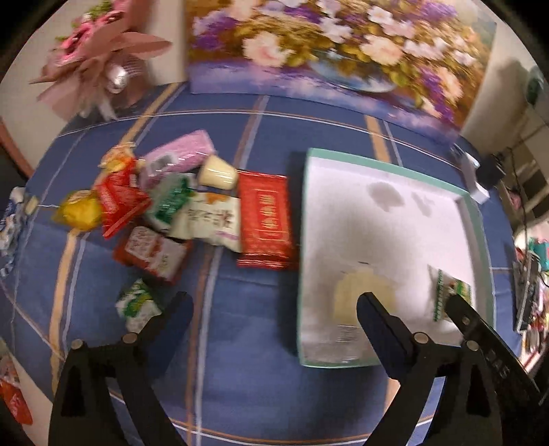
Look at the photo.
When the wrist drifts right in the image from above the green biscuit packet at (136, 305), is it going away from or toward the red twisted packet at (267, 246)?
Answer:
Toward
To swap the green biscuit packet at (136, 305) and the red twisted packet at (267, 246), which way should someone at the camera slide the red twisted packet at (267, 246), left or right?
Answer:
Left
